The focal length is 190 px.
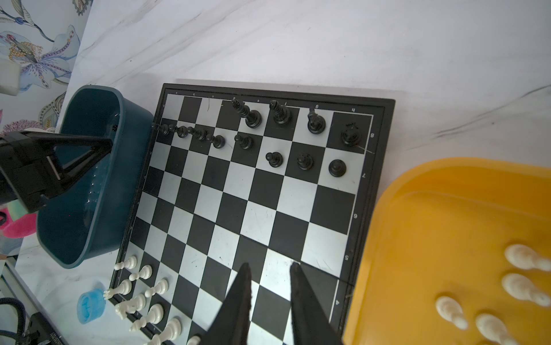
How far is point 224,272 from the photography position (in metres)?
0.217

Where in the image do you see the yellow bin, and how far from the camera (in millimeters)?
(432, 223), 164 millimeters

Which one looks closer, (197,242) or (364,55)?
(364,55)

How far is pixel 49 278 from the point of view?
0.398m

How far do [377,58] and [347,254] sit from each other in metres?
0.190

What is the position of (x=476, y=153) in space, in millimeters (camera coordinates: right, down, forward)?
(177, -7, 163)

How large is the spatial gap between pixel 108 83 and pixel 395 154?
1.752 feet

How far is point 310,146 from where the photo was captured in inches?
7.84

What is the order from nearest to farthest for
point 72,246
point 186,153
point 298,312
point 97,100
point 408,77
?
point 298,312, point 408,77, point 186,153, point 72,246, point 97,100

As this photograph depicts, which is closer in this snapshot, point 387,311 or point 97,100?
point 387,311

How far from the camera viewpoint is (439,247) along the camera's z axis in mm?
161

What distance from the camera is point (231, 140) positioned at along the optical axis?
0.782ft

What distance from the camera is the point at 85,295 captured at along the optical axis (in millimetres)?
317

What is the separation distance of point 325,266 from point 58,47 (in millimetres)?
768

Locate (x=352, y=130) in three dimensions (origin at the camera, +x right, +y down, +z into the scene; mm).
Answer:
(72, -26, 164)

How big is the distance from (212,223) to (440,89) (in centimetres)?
26.9

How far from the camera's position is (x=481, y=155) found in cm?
16.1

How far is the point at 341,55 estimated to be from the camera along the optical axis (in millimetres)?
220
